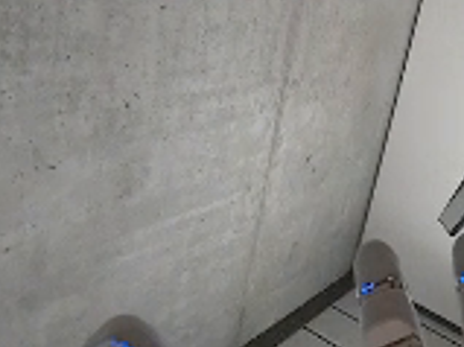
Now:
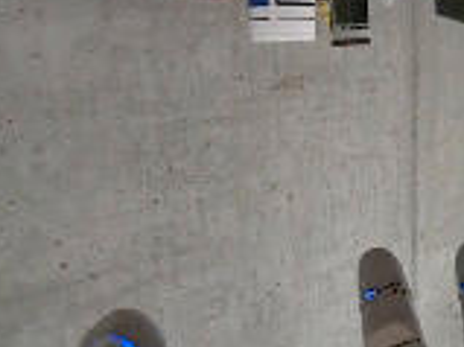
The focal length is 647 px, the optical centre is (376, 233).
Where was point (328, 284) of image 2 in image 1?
[190, 109]
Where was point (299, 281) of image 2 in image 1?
[159, 98]
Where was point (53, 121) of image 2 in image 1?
out of view
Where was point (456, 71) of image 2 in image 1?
out of view
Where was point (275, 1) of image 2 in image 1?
out of view
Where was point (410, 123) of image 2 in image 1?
out of view
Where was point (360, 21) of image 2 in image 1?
out of view
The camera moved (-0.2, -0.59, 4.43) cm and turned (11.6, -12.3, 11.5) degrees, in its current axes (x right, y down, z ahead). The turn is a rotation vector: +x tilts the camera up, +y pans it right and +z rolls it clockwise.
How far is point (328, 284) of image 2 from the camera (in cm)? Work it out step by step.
Match in image 1: (190, 109)
Lens distortion: small, but non-square pixels can throw off triangulation
Depth ≈ 155.8 cm
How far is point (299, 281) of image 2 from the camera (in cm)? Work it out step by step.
Match in image 1: (159, 98)
Lens distortion: small, but non-square pixels can throw off triangulation
Depth ≈ 146.5 cm
